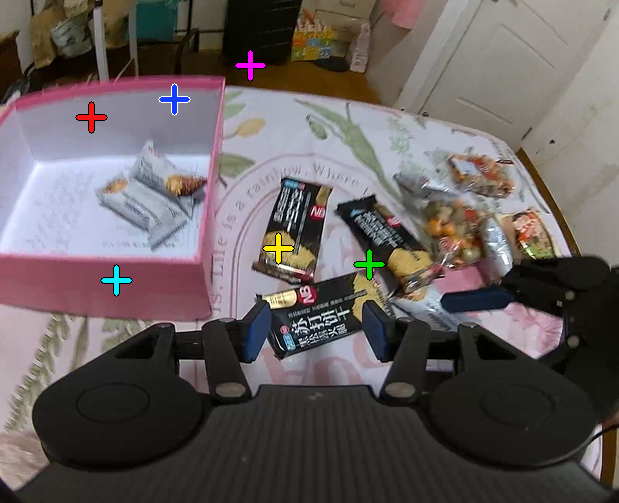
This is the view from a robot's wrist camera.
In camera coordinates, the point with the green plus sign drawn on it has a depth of 30.3 centimetres.
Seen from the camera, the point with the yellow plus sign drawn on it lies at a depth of 27.4 centimetres.
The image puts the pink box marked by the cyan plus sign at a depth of 14.8 centimetres.
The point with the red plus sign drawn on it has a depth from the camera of 23.4 centimetres.
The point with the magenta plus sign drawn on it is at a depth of 132.2 centimetres.
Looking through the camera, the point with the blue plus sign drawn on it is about 25.0 centimetres away.
